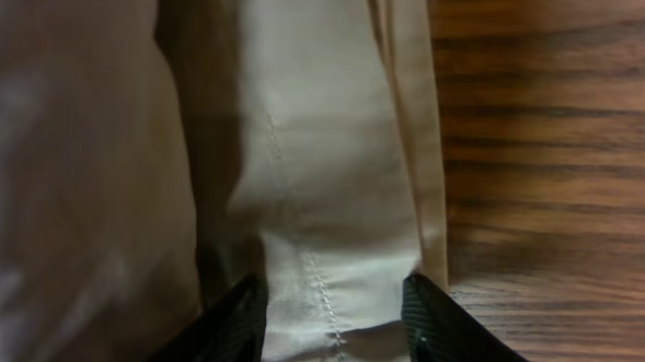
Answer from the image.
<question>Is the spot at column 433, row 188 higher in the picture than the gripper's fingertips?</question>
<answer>Yes.</answer>
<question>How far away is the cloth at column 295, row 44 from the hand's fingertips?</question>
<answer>Measured at the fingertips, my distance to the cloth at column 295, row 44 is 2.5 in.</answer>
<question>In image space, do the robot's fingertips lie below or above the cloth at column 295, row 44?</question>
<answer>The robot's fingertips appear below the cloth at column 295, row 44 in the picture.</answer>
